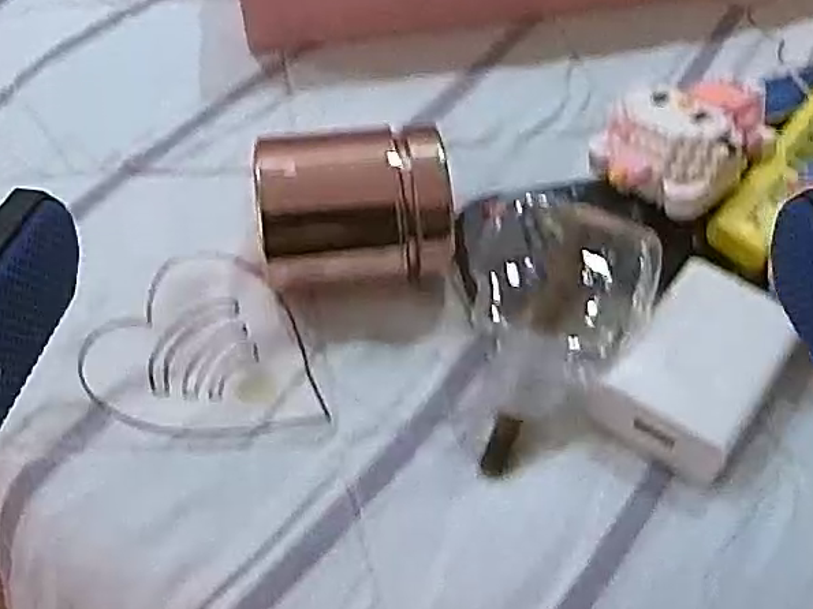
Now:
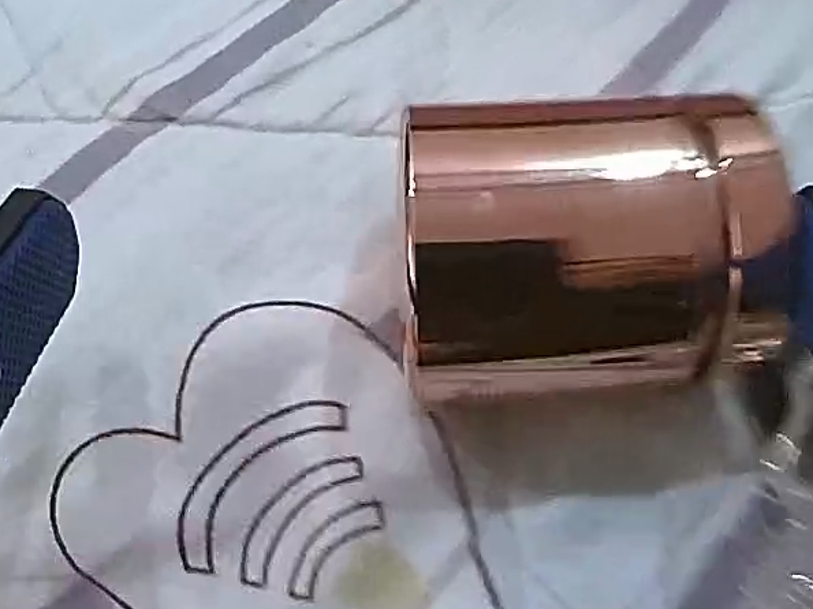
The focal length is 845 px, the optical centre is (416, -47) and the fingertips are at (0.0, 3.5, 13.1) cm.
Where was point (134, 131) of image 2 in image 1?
[119, 178]
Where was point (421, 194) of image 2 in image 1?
[261, 181]
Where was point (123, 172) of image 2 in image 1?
[114, 199]
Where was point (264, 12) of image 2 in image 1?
[191, 115]
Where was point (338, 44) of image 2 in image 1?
[234, 128]
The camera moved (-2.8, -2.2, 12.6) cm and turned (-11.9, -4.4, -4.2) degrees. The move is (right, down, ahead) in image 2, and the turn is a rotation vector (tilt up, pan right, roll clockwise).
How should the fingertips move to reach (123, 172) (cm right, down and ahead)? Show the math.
Match in image 1: (114, 199)
Lens distortion: significant, but it mostly cancels in the depth
Corrected for the turn = (114, 199) rotated by (11.9, 4.4, 4.2) degrees = (185, -5)
Disparity in y = -5 − 172 = -177 px
Pixels from centre = -5 − (-47) = 42 px
Depth = (focal length × move down − pixels from centre × move ahead) / disparity = (845 × (-2.2) − 42 × 12.6) / (-177) = (-1859 − 529.2) / (-177) = -2388.2 / (-177) = 13.5 cm
Right of the camera ≈ -5.0 cm
Down from the camera ≈ 3.7 cm
From the fingertips = (right, down, depth) − fingertips = (-5.0, 3.7, 13.5) − (0.0, 3.5, 13.1) = (-5.0, 0.2, 0.4) cm
Between the fingers? maybe
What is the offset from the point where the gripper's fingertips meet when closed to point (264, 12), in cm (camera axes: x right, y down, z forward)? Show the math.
Match in image 1: (191, 115)
Lens distortion: small
Corrected for the turn = (191, 115) rotated by (11.9, 4.4, 4.2) degrees = (258, -78)
Disparity in y = -78 − 12 = -90 px
Pixels from centre = -78 − (-47) = -31 px
Depth = (focal length × move down − pixels from centre × move ahead) / disparity = (845 × (-2.2) − (-31) × 12.6) / (-90) = (-1859 − (-390.6)) / (-90) = -1468.4 / (-90) = 16.3 cm
Right of the camera = (x − centre x) × depth / focal length = (264 − 416) × 16.3 / 845 = -2.9 cm
Down from the camera = (y − centre y) × depth / focal length = (12 − (-47)) × 16.3 / 845 = 1.1 cm
From the fingertips = (right, down, depth) − fingertips = (-2.9, 1.1, 16.3) − (0.0, 3.5, 13.1) = (-2.9, -2.4, 3.2) cm
Between the fingers? no
